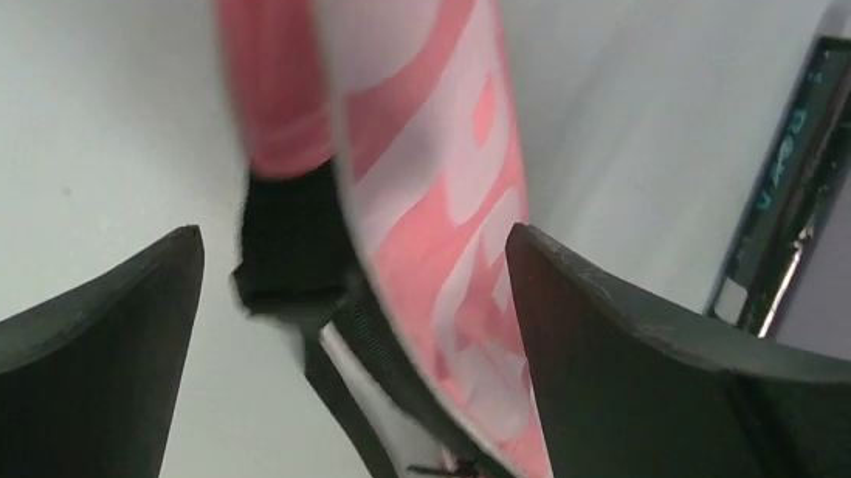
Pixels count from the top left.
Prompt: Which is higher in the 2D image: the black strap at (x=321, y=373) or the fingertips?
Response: the fingertips

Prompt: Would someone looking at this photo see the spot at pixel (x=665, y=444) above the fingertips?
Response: no

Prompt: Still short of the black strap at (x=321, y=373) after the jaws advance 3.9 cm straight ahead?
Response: yes

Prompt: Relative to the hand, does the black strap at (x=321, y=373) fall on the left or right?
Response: left

